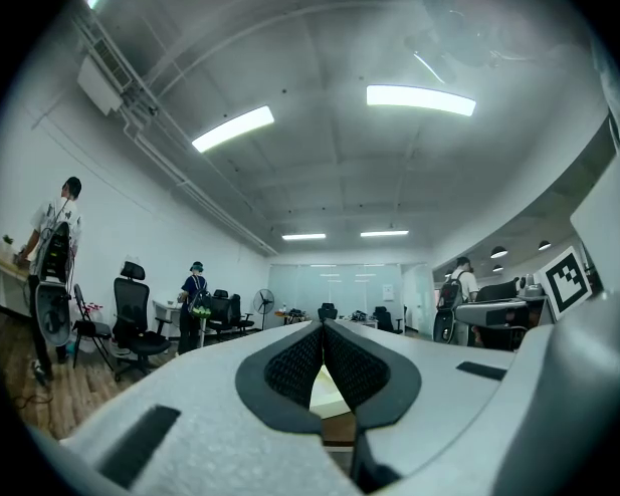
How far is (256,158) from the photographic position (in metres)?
2.846

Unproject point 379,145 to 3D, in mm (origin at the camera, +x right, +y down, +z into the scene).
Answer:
(1272, -1922, 2341)

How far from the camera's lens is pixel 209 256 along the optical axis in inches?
125.64

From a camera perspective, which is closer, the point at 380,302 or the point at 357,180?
the point at 357,180

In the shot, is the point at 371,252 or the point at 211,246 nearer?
the point at 211,246

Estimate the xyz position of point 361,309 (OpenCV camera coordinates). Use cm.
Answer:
(145.8, 178.6, 406.4)

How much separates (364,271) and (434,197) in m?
2.966

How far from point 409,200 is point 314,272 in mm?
3559

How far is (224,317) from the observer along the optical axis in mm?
3125

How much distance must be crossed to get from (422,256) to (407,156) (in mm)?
3295

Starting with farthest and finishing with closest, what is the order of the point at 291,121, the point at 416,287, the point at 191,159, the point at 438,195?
the point at 416,287
the point at 438,195
the point at 191,159
the point at 291,121

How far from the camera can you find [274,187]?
143.59 inches

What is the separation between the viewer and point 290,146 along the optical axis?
256.6 centimetres

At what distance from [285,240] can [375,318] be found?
391.0 cm

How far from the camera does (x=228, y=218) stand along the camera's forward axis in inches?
122.89

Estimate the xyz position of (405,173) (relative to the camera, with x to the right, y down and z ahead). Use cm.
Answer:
(208.3, -165.0, 278.6)

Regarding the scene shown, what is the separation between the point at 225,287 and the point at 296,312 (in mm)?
1955

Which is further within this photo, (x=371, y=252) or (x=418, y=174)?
(x=371, y=252)

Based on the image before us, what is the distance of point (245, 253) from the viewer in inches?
174.61

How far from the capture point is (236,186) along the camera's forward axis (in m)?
3.491

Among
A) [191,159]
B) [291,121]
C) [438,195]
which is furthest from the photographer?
[438,195]

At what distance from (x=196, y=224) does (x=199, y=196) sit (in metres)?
0.691

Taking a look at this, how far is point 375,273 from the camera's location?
172.78 inches
